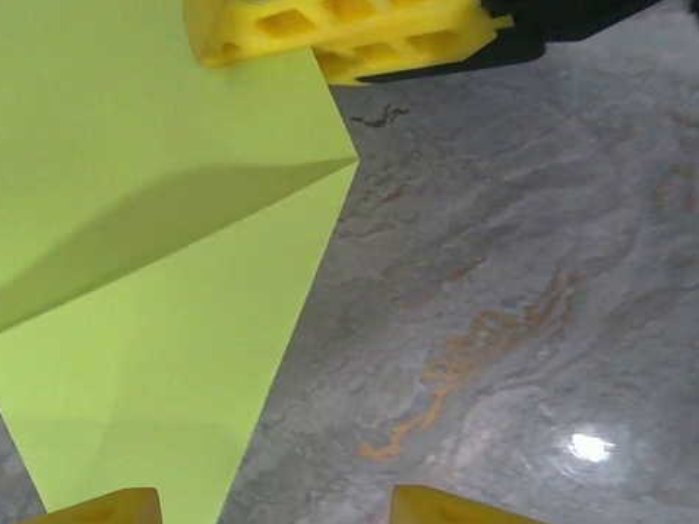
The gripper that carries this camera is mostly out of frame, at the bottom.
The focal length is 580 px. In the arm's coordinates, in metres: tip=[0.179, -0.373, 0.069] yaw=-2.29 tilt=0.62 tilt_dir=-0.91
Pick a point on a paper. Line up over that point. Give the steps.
Paper: pixel (144, 199)
Spot straight below the gripper: (246, 476)
Gap right in the image ≈ -0.025 m
Gap up in the image ≈ 0.063 m
Image right, in the arm's axes = (cos(yaw), sin(yaw)) = (cos(-2.29), sin(-2.29)) = (-0.659, -0.752)
Image up, in the arm's axes = (-sin(yaw), cos(yaw)) = (0.752, -0.659)
Move = gap right * image right + gap up * image up = -0.025 * (-0.659, -0.752) + 0.063 * (0.752, -0.659) = (0.064, -0.023) m
Target = tip + move = (0.179, -0.373) + (0.064, -0.023) = (0.243, -0.396) m
Length of the move = sqrt(0.064^2 + (-0.023)^2) = 0.068 m
Already lined up (within 0.02 m)? 0.068 >= 0.02, so no
